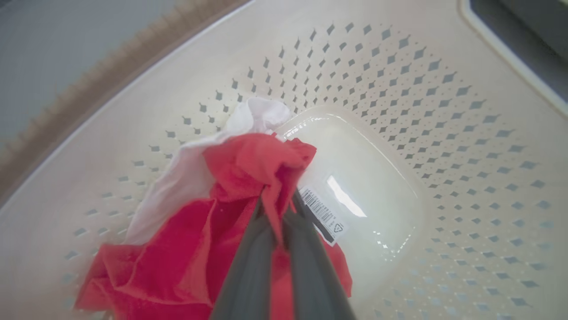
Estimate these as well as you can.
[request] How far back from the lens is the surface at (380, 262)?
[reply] The depth of the surface at (380, 262) is 21.9 centimetres.
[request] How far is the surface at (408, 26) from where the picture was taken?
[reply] From the viewpoint of this photo, the surface at (408, 26) is 13.8 centimetres away.
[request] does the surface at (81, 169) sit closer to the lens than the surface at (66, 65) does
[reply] Yes.
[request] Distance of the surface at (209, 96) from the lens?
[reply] The picture puts the surface at (209, 96) at a depth of 16.3 centimetres.
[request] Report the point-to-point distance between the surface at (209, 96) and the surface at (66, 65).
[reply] The surface at (209, 96) and the surface at (66, 65) are 28.2 centimetres apart.
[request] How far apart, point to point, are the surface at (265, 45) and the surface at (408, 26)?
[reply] As the crow flies, the surface at (265, 45) to the surface at (408, 26) is 9.9 centimetres.
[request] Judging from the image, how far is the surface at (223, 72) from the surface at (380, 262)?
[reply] From the surface at (223, 72) to the surface at (380, 262) it is 22.8 centimetres.
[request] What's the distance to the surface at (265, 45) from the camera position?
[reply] The surface at (265, 45) lies at roughly 16.2 centimetres from the camera.
